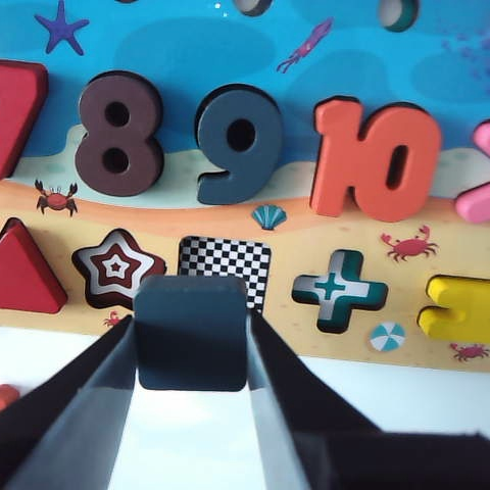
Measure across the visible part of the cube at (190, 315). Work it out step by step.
Actual span ≈ 3.0 cm
Edges: (190, 276), (190, 390)
Span in the image = 390 - 276 = 114 px
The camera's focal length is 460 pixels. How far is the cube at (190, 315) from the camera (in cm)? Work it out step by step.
Distance from the camera = focal length * actual span / span in the image = 460 * 3.0 / 114 = 12.1 cm
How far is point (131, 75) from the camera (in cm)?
15.2
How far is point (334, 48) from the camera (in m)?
0.147
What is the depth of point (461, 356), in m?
0.185
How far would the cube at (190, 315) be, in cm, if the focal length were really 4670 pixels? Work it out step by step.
Distance from the camera = focal length * actual span / span in the image = 4670 * 3.0 / 114 = 122.9 cm
